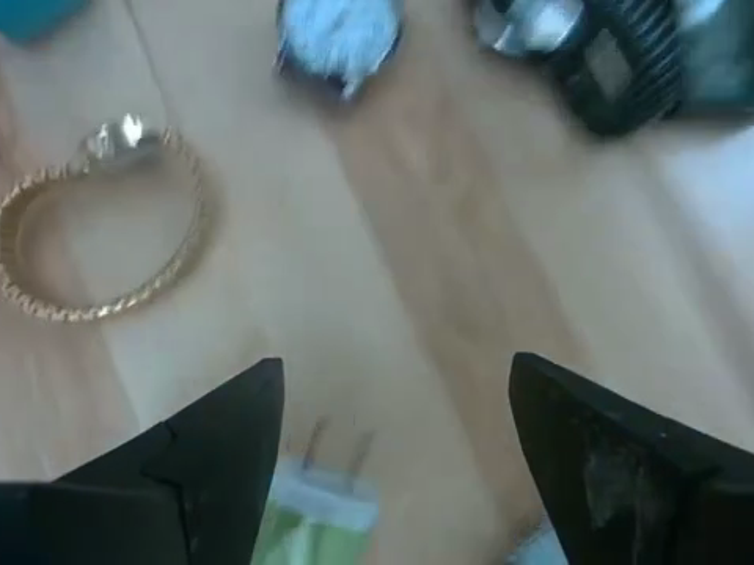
What's the horizontal offset of the blue plug at (16, 22) from the tool tip in this view? Answer in centimeters. 11.2 cm to the left
How far in front of the end effector tip, along its axis, is the blue plug at (16, 22)? Answer in centimeters. About 7.1 cm
What is the vertical displacement of the blue plug at (16, 22) from the gripper axis in the gripper's frame? Answer in centimeters. 7.8 cm up
